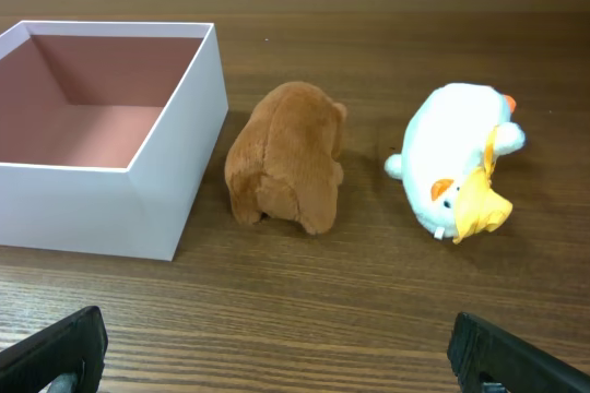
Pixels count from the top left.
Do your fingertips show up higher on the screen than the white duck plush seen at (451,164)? No
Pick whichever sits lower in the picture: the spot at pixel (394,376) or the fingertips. The spot at pixel (394,376)
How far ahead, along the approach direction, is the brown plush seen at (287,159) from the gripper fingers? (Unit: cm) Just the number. 14.3
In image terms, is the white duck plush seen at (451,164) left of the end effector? No
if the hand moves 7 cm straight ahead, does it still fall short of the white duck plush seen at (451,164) Yes
